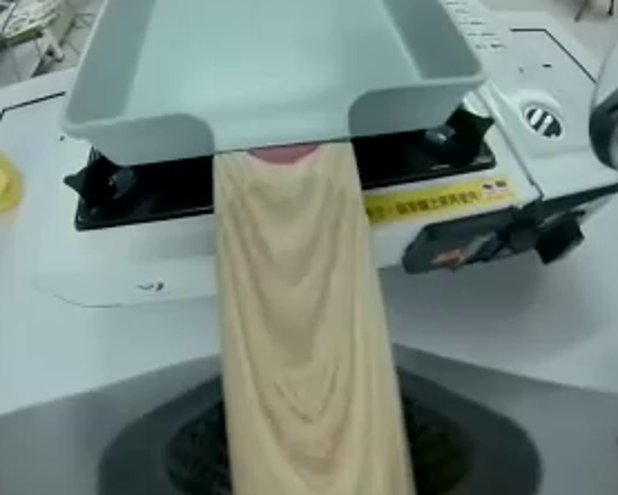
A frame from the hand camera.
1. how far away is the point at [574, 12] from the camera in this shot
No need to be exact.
1734 millimeters
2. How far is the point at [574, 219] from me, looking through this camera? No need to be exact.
169 millimeters
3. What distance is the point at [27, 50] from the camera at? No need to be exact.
1344 millimeters
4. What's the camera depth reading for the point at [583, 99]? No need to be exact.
292 millimeters
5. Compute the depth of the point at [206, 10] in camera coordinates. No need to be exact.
145 millimeters
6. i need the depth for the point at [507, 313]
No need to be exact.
212 millimeters
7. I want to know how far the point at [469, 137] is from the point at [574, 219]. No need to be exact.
86 millimeters
